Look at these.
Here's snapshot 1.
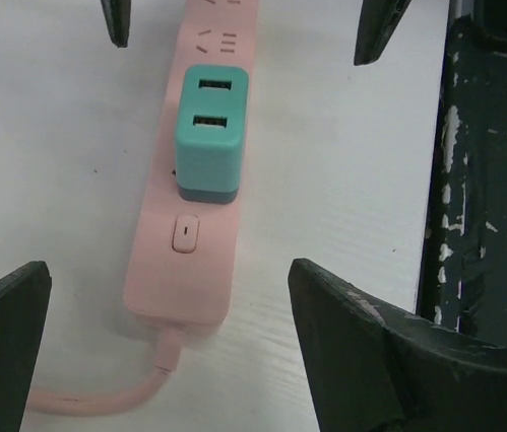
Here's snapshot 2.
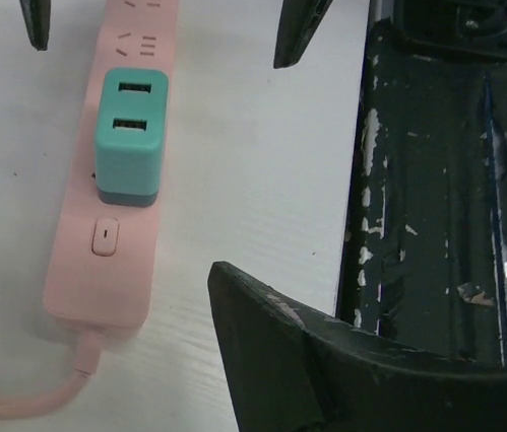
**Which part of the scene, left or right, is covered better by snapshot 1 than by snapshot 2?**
Left.

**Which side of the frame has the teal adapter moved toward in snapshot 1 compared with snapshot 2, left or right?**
Right.

